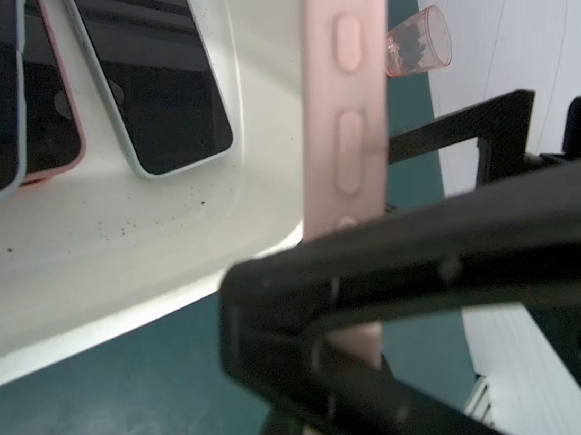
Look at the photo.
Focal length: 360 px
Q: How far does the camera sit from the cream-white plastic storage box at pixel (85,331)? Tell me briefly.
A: Maybe 0.139 m.
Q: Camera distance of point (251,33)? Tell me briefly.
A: That's 0.256 m.
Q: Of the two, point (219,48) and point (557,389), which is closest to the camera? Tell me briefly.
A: Looks like point (219,48).
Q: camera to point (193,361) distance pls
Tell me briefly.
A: Maybe 0.255 m.
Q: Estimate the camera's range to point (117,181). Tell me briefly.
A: The depth is 0.223 m.
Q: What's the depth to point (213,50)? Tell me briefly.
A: 0.264 m or so.
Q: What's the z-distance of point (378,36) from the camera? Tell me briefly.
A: It's roughly 0.048 m from the lens.
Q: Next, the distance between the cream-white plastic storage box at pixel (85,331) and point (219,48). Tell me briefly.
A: They're about 0.201 m apart.
